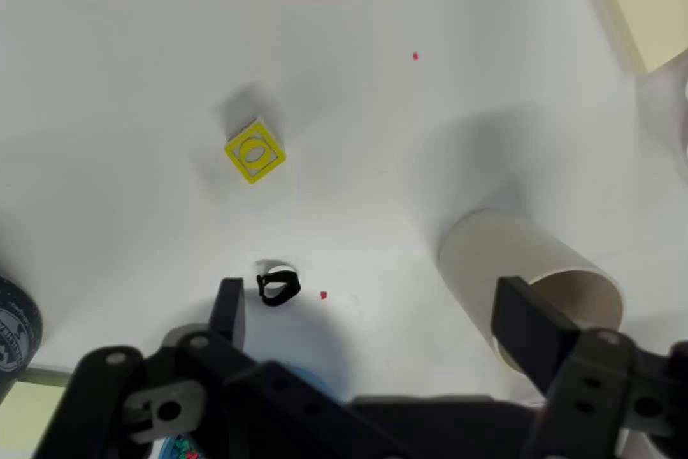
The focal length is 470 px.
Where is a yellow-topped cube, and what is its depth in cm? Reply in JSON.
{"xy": [253, 150], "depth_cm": 30.2}
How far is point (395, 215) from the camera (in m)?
0.359
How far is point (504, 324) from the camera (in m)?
0.153
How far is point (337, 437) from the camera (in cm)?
7.6
